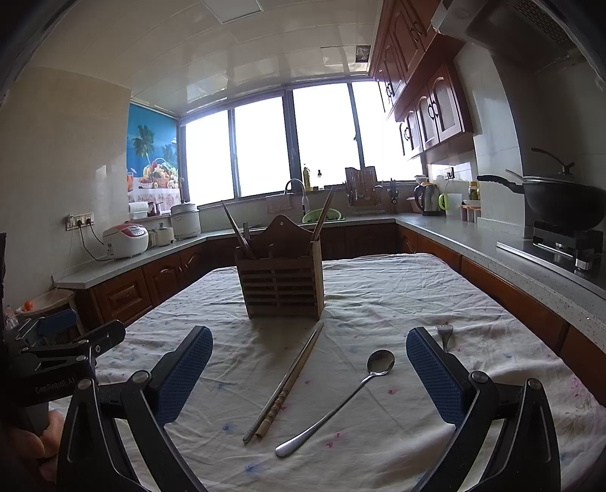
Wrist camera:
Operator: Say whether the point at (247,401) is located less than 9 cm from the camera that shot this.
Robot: No
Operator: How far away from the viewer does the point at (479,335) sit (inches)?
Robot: Roughly 10.3 in from the viewpoint.
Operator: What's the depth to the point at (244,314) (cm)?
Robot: I'd say 45.1 cm.
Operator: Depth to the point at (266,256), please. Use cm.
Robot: That's 45.1 cm.
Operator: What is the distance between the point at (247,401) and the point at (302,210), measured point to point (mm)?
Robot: My estimate is 1974 mm.
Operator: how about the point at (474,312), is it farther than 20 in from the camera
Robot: No
